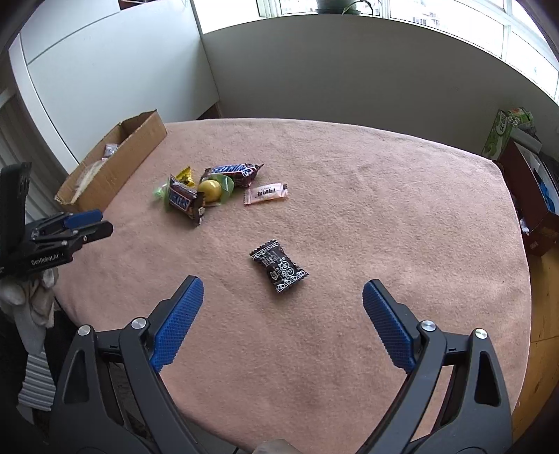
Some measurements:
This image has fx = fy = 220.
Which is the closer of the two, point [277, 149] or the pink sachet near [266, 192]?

The pink sachet near [266, 192] is closer to the camera.

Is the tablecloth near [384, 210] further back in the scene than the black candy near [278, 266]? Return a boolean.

True

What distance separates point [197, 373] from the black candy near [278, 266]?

About 0.118 metres, straight-line.

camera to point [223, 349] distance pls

Estimated at 0.147 metres.

